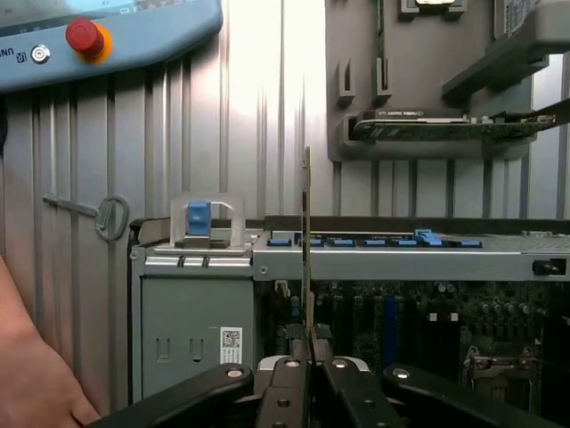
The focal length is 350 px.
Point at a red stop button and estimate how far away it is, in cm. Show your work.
Position in the image: (85, 39)
Opposite edges: (74, 49), (96, 27)
Span in the image = √((96 − 74)² + (49 − 27)²) = 31 px
True span ≈ 2.7 cm
Depth = focal length × true span / span in the image = 350 × 2.7 / 31 = 30.5 cm
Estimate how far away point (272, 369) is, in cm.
10.5
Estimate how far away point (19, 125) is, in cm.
36.5
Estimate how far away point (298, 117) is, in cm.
36.3
